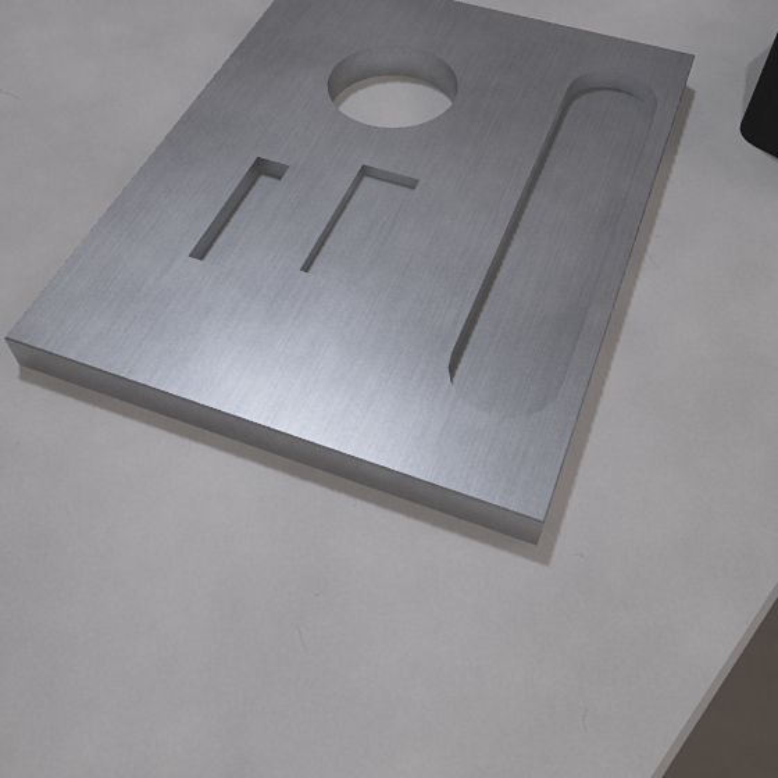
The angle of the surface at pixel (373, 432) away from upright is 90°.
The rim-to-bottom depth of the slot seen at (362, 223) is 0.4 cm.
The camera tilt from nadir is 34°.
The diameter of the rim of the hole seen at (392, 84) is 4.5 cm.
